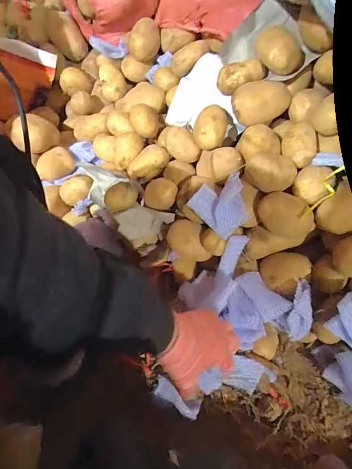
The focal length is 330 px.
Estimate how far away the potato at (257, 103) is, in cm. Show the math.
Endpoints: (231, 99), (291, 99)
True size ≈ 10.7 cm
Size in pixels = 291 - 231 = 60 px
Depth = focal length * true size / size in pixels = 330 * 10.7 / 60 = 58.8 cm
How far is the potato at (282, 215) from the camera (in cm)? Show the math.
Endpoints: (257, 215), (313, 215)
True size ≈ 9.5 cm
Size in pixels = 313 - 257 = 56 px
Depth = focal length * true size / size in pixels = 330 * 9.5 / 56 = 56.0 cm
